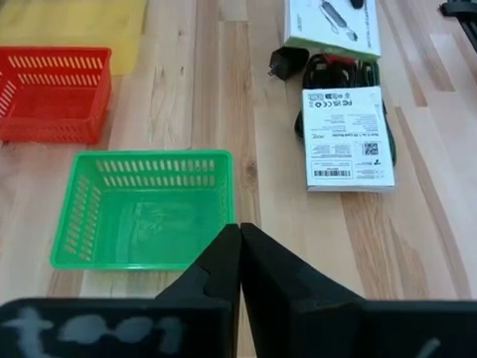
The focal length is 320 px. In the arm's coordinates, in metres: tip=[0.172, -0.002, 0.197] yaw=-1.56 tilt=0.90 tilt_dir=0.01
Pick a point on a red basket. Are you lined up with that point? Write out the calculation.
Red basket: pixel (35, 98)
Where the gripper would land if lowered vertically: (226, 326)
Gap right in the picture ≈ -0.243 m
Gap up in the picture ≈ 0.269 m
Picture right, in the arm's axes = (cos(yaw), sin(yaw)) = (cos(-1.56), sin(-1.56)) = (0.011, -1.000)
Picture up, in the arm's axes = (-sin(yaw), cos(yaw)) = (1.000, 0.011)
Move = gap right × picture right + gap up × picture up = -0.243 × (0.011, -1.000) + 0.269 × (1.000, 0.011) = (0.266, 0.246) m
Goal = tip + move = (0.172, -0.002) + (0.266, 0.246) = (0.438, 0.244) m
Length of the move = √(0.266² + 0.246²) = 0.362 m
Lined up (within 0.02 m)? 0.362 ≥ 0.02, so no
